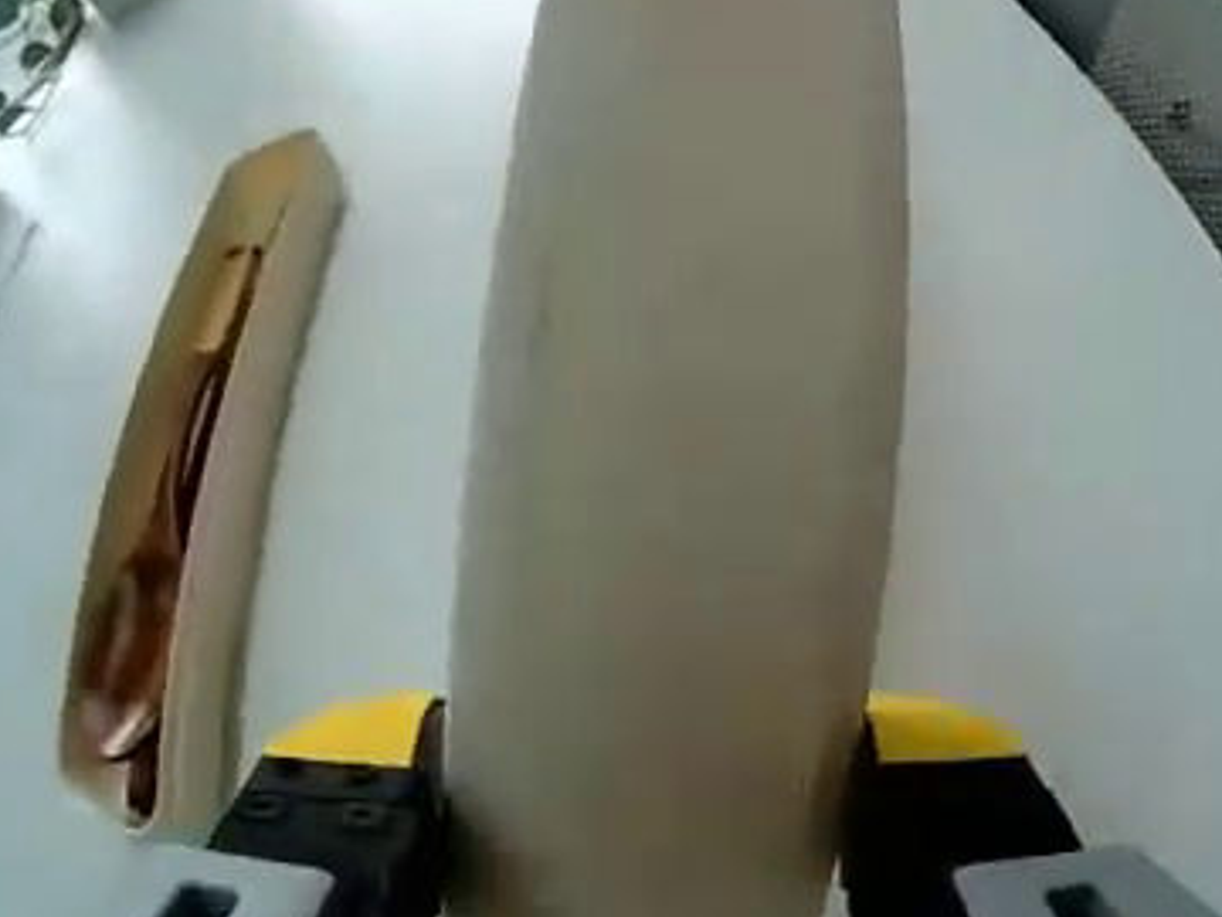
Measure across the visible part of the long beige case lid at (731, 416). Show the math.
True span ≈ 4.9 cm
Endpoints: (478, 389), (896, 434)
Span in pixels = √((896 - 478)² + (434 - 389)²) = 420 px
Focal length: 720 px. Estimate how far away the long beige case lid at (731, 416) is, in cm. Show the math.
Distance = focal length · true span / span in pixels = 720 · 4.9 / 420 = 8.4 cm
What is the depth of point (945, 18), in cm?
23.1
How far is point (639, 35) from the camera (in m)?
0.087
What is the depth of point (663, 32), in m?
0.087
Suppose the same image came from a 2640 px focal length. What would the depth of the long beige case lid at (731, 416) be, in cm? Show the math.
Distance = focal length · true span / span in pixels = 2640 · 4.9 / 420 = 30.8 cm
